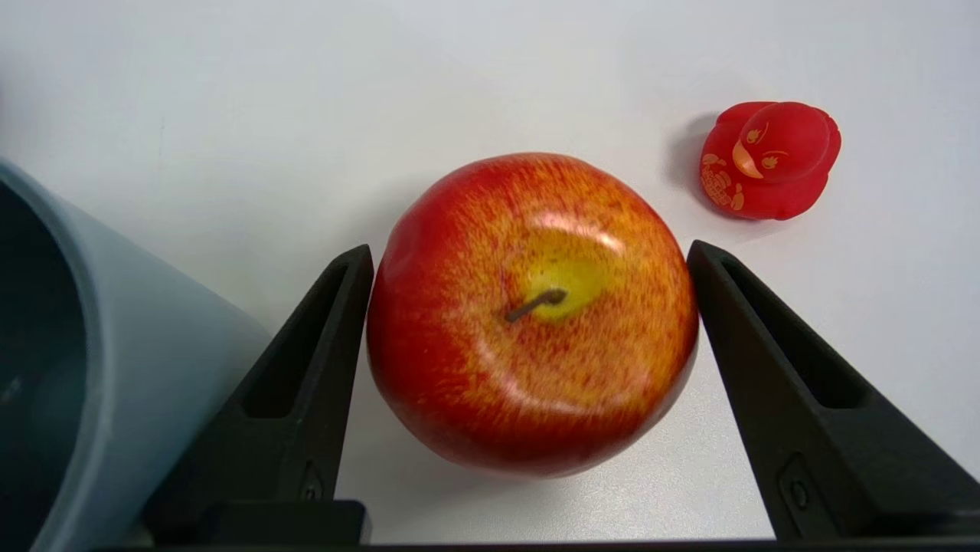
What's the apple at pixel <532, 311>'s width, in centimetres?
Approx. 6.5 cm
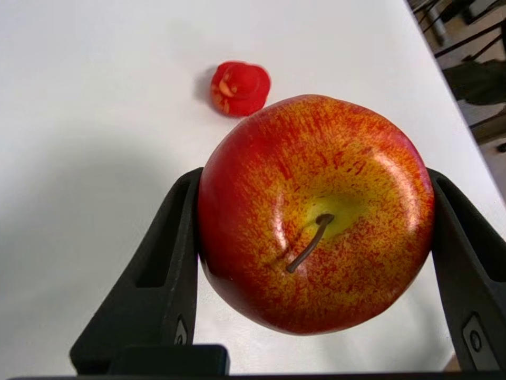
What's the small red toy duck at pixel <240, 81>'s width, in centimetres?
Approx. 4.4 cm
